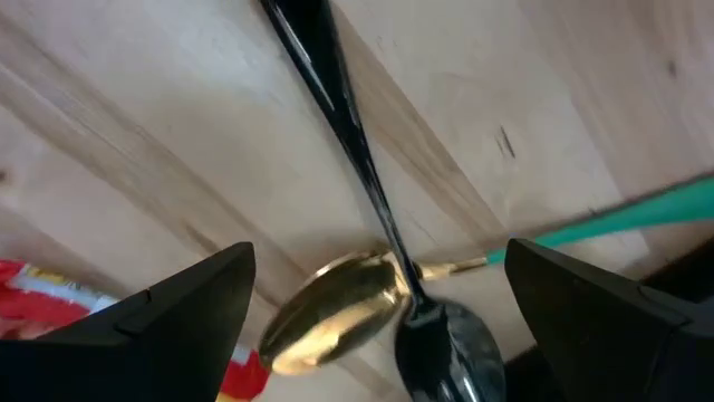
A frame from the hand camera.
To center the black spoon @ <347, 134> on the gripper's axis, what sideways and vertical motion is required? [inches]
left by 0.5 inches, up by 1.3 inches

distance left right from fingers to the teal-handled utensil @ <636, 212>? [inches]
right by 4.1 inches

How far off is the gold spoon @ <336, 307> from the fingertips in each gripper direction? [inches]
left by 0.7 inches, down by 1.1 inches, forward by 0.6 inches

